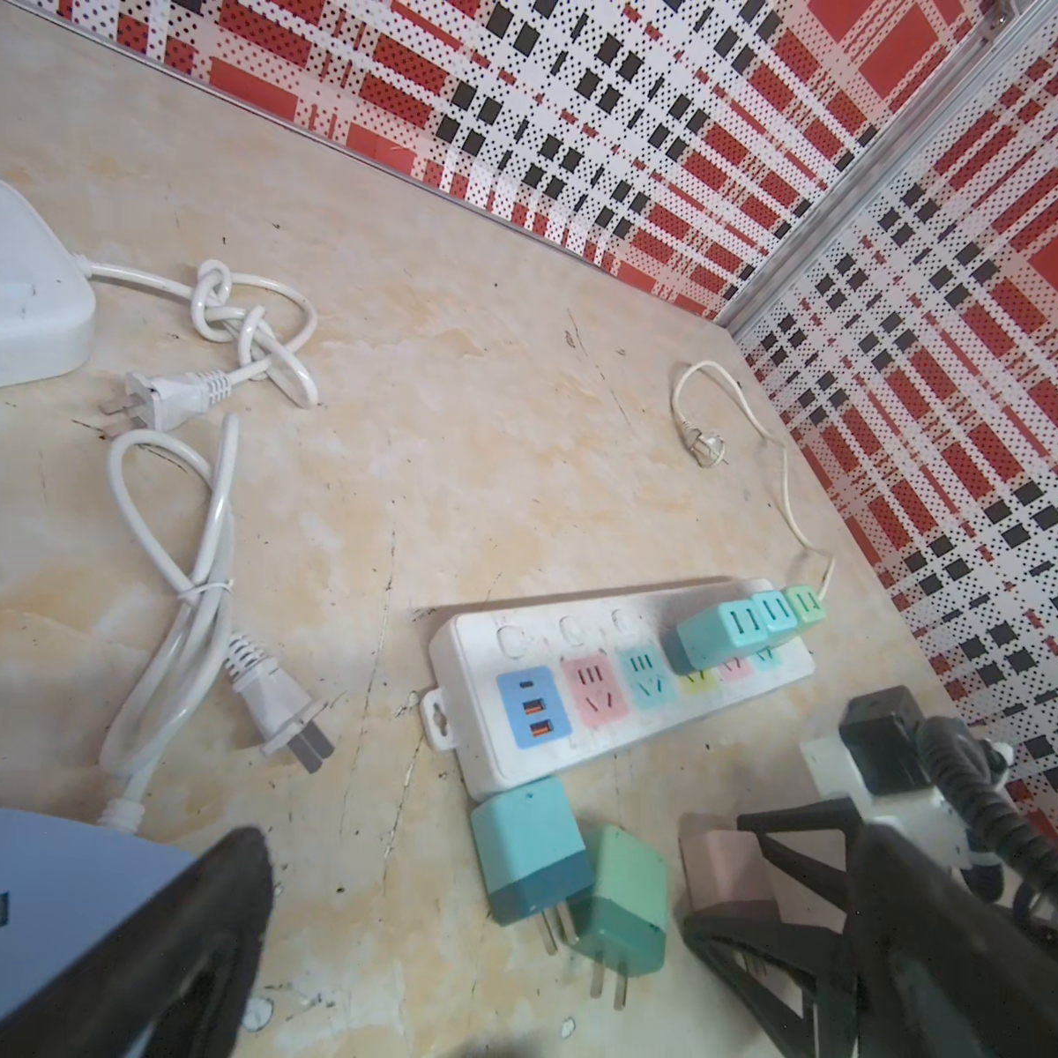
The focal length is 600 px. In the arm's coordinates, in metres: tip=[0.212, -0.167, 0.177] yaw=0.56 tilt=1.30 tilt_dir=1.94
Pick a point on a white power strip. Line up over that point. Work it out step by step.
White power strip: pixel (568, 681)
Where the gripper would land: (272, 1006)
Offset right in the image: about 0.098 m
Offset up in the image: about 0.128 m
Image right, in the arm's axes = (cos(yaw), sin(yaw)) = (cos(0.56), sin(0.56)) = (0.847, 0.531)
Image up, in the arm's axes = (-sin(yaw), cos(yaw)) = (-0.531, 0.847)
Move = offset right * image right + offset up * image up = 0.098 * (0.847, 0.531) + 0.128 * (-0.531, 0.847) = (0.015, 0.160) m
Goal = tip + move = (0.212, -0.167) + (0.015, 0.160) = (0.227, -0.007) m
Distance to move = sqrt(0.015^2 + 0.160^2) = 0.161 m
Lined up to begin with (within 0.02 m)? 0.161 >= 0.02, so no
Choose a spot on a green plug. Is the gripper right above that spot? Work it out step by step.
Green plug: pixel (621, 916)
Where the gripper would land: (272, 1006)
Offset right in the image: about 0.128 m
Offset up in the image: about 0.034 m
Image right, in the arm's axes = (cos(yaw), sin(yaw)) = (cos(0.56), sin(0.56)) = (0.847, 0.531)
Image up, in the arm's axes = (-sin(yaw), cos(yaw)) = (-0.531, 0.847)
Move = offset right * image right + offset up * image up = 0.128 * (0.847, 0.531) + 0.034 * (-0.531, 0.847) = (0.090, 0.097) m
Goal = tip + move = (0.212, -0.167) + (0.090, 0.097) = (0.302, -0.070) m
Distance to move = sqrt(0.090^2 + 0.097^2) = 0.132 m
Lined up (within 0.02 m)? 0.132 >= 0.02, so no
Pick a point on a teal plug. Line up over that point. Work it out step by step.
Teal plug: pixel (532, 857)
Where the gripper would land: (272, 1006)
Offset right in the image: about 0.082 m
Offset up in the image: about 0.049 m
Image right, in the arm's axes = (cos(yaw), sin(yaw)) = (cos(0.56), sin(0.56)) = (0.847, 0.531)
Image up, in the arm's axes = (-sin(yaw), cos(yaw)) = (-0.531, 0.847)
Move = offset right * image right + offset up * image up = 0.082 * (0.847, 0.531) + 0.049 * (-0.531, 0.847) = (0.043, 0.085) m
Goal = tip + move = (0.212, -0.167) + (0.043, 0.085) = (0.255, -0.082) m
Distance to move = sqrt(0.043^2 + 0.085^2) = 0.095 m
Lined up to begin with (within 0.02 m)? 0.095 >= 0.02, so no
